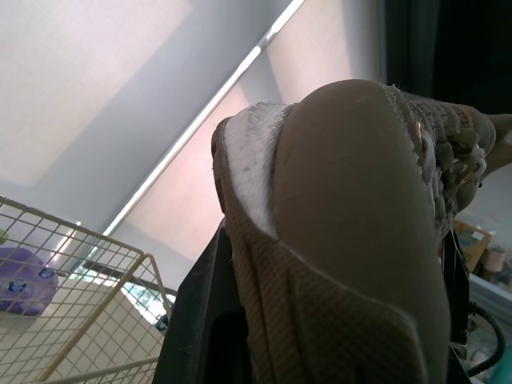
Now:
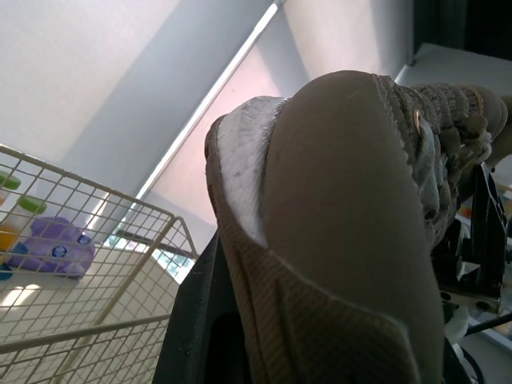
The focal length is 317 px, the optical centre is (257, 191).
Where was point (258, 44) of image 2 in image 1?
[241, 82]
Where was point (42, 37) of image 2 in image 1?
[23, 63]
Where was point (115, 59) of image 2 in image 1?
[97, 88]
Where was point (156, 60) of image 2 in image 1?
[139, 91]
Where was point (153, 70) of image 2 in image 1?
[135, 101]
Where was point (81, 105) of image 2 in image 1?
[58, 131]
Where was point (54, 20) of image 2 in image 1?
[37, 48]
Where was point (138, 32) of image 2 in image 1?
[123, 64]
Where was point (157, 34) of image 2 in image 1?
[141, 67]
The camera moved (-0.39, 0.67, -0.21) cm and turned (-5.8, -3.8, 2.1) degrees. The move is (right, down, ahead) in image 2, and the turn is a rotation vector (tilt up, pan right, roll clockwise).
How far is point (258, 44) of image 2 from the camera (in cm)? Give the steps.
Match in image 1: (241, 82)
Lens distortion: small
Corrected for the turn = (241, 82) rotated by (5.8, 3.8, -2.1) degrees = (257, 45)
Parallax in x = 257 - 258 = -1 px, too small to triangulate
Depth: about 105.9 cm
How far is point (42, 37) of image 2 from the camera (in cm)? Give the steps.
Match in image 1: (23, 63)
Lens distortion: small
Corrected for the turn = (23, 63) rotated by (5.8, 3.8, -2.1) degrees = (40, 40)
Parallax in y = 40 - 37 = 3 px, too small to triangulate
Depth: about 63.9 cm
